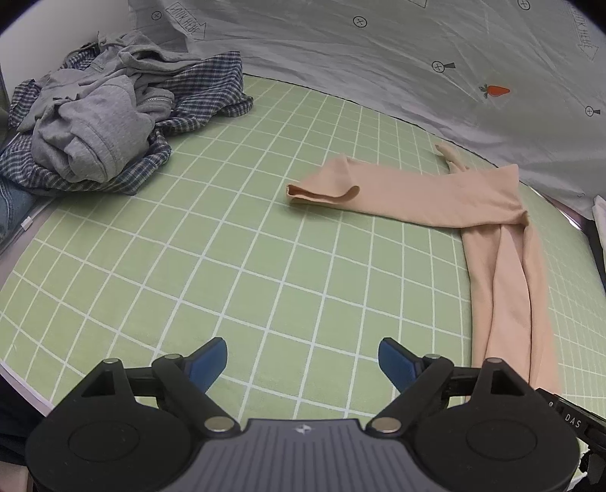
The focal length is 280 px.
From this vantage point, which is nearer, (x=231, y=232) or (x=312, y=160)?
(x=231, y=232)

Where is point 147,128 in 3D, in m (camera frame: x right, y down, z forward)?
(-0.171, -0.163, 0.247)

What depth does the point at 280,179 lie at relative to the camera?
320 millimetres

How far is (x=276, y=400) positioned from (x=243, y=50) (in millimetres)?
686

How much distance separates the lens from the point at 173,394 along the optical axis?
7.0 cm

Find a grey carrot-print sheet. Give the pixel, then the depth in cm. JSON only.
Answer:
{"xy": [379, 68], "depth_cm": 47.4}

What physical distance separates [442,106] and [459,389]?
63.7 cm

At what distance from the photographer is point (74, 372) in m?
0.16

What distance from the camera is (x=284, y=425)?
0.200 ft

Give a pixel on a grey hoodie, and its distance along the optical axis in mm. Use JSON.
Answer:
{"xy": [91, 121], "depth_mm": 186}

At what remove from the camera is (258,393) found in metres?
0.19

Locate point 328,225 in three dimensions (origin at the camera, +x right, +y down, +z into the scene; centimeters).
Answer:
(2.8, -5.4, 29.3)

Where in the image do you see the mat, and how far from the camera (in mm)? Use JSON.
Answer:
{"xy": [227, 265], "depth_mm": 244}

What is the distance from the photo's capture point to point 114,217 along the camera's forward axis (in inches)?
9.68

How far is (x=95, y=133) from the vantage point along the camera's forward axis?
0.19 meters

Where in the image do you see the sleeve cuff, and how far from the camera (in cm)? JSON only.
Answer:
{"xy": [322, 193], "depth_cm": 28.4}

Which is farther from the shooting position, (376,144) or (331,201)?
(376,144)

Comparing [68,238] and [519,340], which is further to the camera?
[519,340]

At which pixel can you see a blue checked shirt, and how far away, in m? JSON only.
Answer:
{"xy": [205, 95], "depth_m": 0.339}

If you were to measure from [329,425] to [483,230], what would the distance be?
37.5 centimetres

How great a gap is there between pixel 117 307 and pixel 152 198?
13.1 cm

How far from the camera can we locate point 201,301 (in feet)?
0.73
